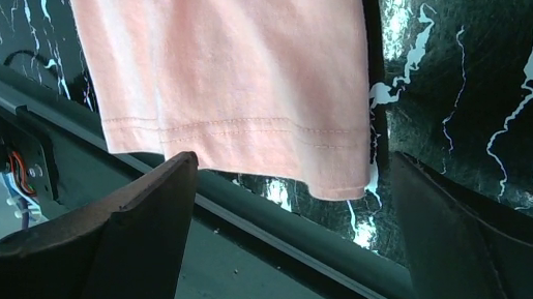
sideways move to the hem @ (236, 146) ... left by 2.9cm
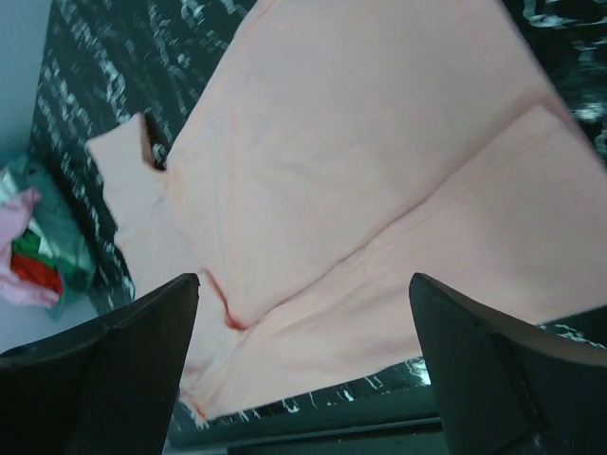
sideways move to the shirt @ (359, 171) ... right by 4.6cm
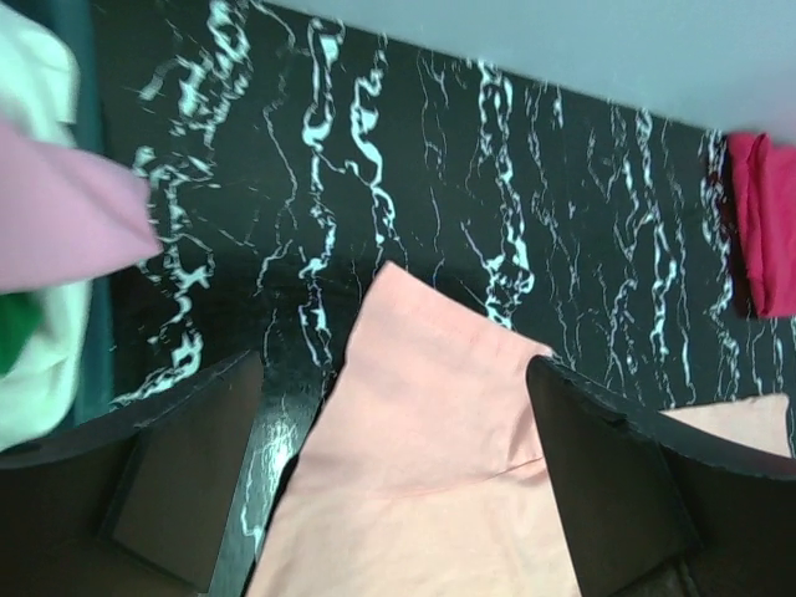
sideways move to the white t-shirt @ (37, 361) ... left by 15.5cm
